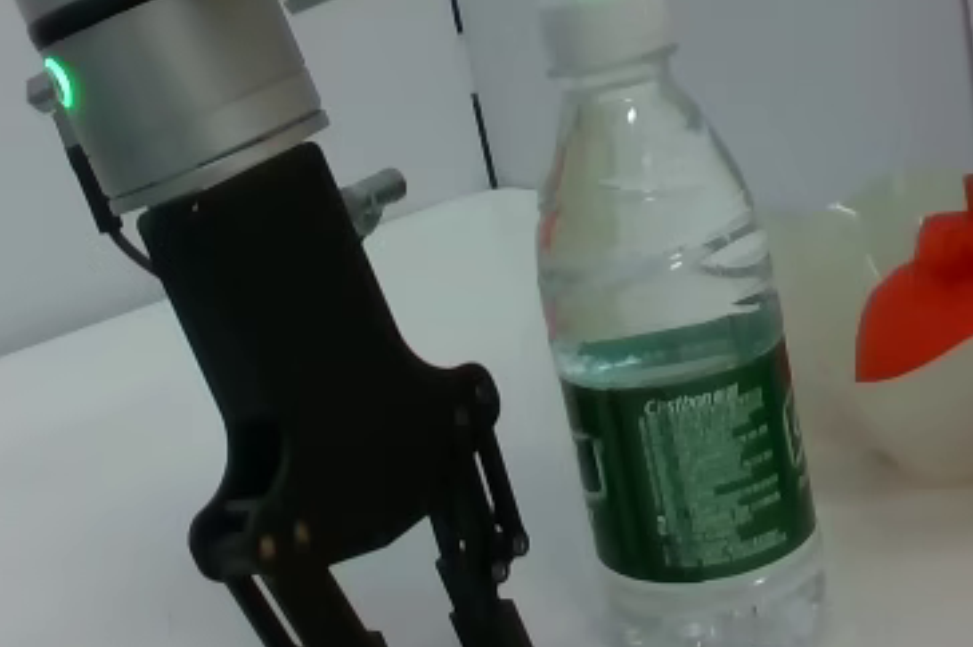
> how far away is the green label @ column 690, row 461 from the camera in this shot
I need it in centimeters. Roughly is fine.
About 41cm
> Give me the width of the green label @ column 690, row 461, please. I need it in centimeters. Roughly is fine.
About 6cm
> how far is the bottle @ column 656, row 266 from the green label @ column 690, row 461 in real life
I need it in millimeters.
About 51mm
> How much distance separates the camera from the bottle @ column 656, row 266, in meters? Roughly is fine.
About 0.40m
